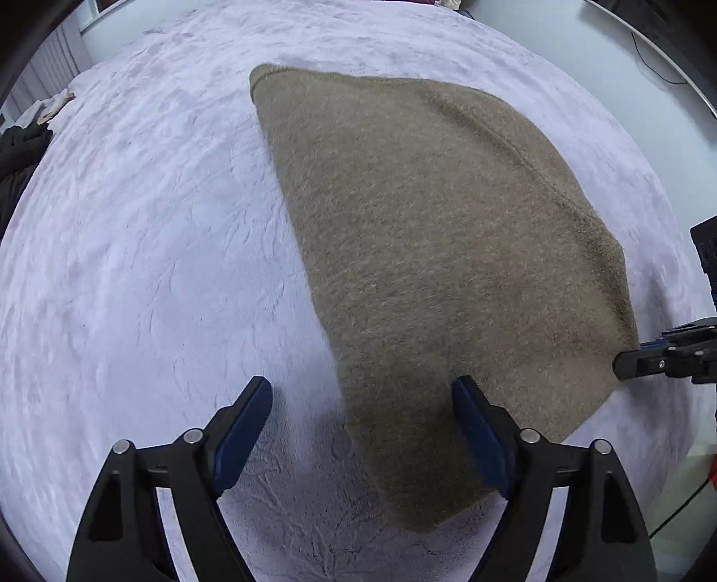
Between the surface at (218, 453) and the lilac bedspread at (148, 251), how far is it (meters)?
0.136 m.
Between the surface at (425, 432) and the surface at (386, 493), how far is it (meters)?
0.033 m.
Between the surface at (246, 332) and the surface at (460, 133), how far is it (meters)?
0.178 m.
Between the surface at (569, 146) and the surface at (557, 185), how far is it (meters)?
0.104 m.
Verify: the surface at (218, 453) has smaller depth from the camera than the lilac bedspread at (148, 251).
Yes.
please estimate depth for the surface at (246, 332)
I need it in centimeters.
11.8 cm.
